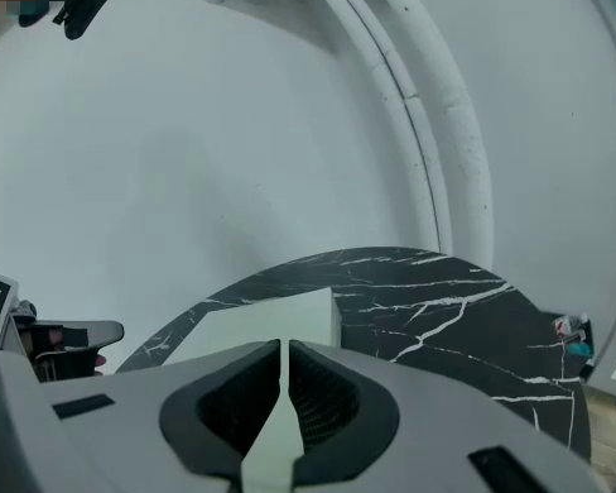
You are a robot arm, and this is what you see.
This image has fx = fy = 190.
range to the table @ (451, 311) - 0.214 metres.
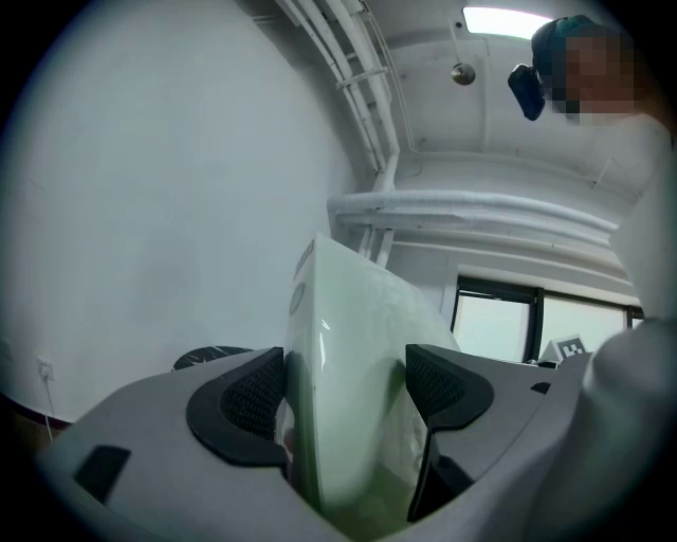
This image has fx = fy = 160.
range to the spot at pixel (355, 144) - 1.562 metres.
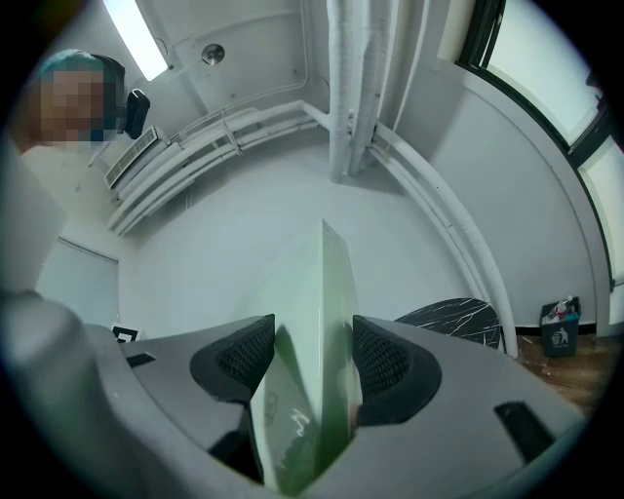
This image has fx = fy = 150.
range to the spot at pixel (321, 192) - 1.291 metres.
